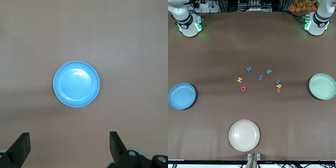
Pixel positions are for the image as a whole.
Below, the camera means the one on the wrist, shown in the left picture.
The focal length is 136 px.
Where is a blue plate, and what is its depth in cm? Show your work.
Position in the image: (76, 84)
Edge pixels: (52, 84), (99, 84)
Apparent size = 99 - 52 = 47 px
Physical size ≈ 20.0 cm
Depth = focal length · physical size / apparent size = 136 · 20.0 / 47 = 57.9 cm
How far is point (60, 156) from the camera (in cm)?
63.8
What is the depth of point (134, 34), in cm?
58.4
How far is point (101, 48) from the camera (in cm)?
58.9
